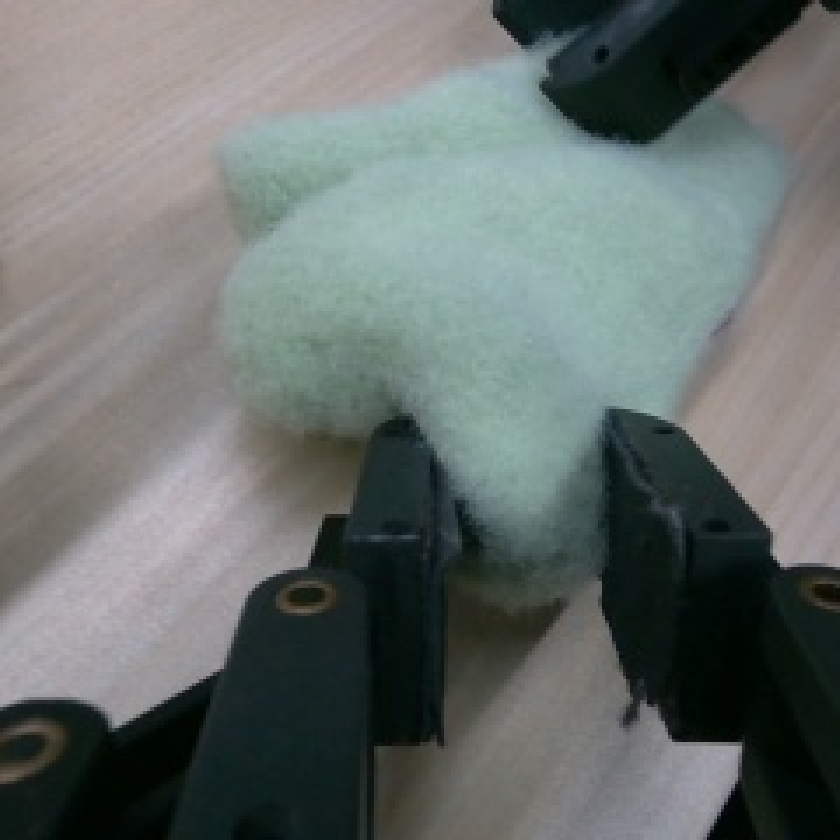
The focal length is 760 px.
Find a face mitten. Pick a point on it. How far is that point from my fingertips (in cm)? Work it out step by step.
Where the fingertips would meet: at (526, 470), depth ≈ 11.4 cm
Face mitten: at (495, 271), depth ≈ 10.6 cm
Forward = object depth - fingertip depth = 10.6 - 11.4 = -0.8 cm
Right of the fingertips ≈ -0.5 cm
Down from the fingertips ≈ -2.8 cm
Straight-line distance = √(forward² + right² + down²) = √((-0.8)² + (-0.5)² + (-2.8)²) = 3.0 cm
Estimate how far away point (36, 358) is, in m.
0.117
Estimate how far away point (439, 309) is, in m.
0.091
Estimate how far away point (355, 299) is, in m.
0.087
